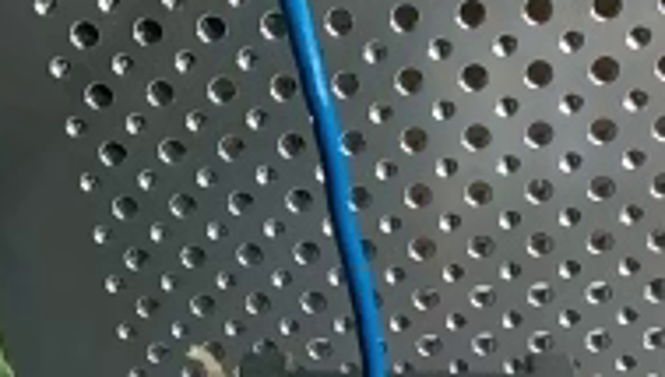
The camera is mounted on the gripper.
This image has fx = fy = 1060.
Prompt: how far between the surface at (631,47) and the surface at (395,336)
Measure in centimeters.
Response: ~13.0 cm

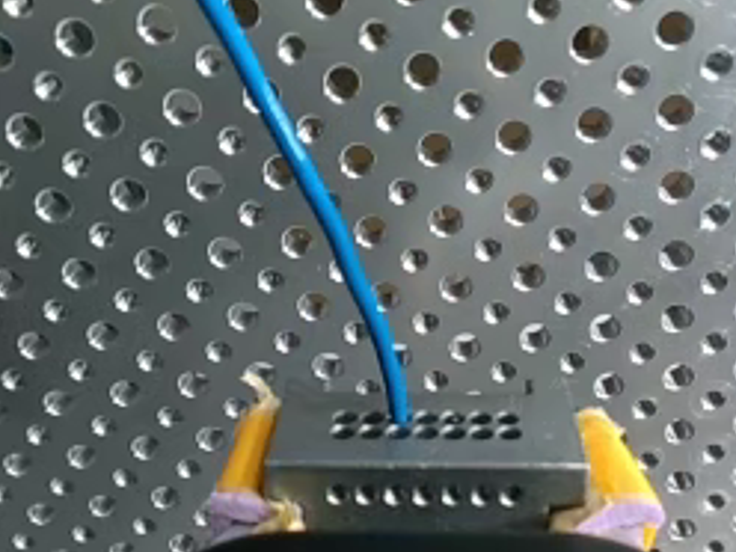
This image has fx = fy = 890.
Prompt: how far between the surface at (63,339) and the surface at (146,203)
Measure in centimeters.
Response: ~5.1 cm

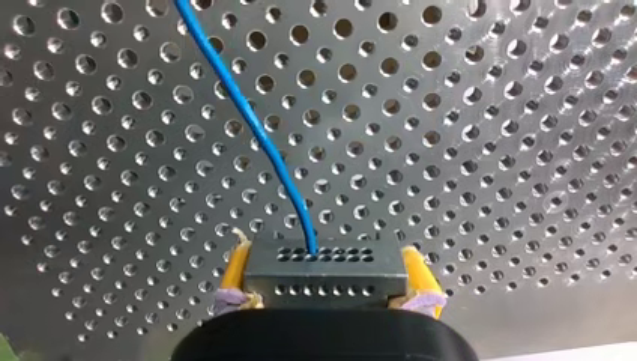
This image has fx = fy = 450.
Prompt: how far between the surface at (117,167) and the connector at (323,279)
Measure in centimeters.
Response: ~16.7 cm

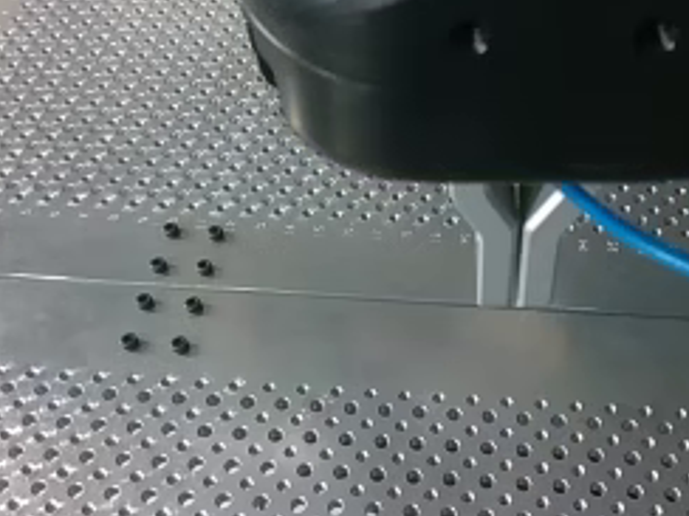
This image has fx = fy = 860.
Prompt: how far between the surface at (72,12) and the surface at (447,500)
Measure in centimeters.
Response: ~54.1 cm

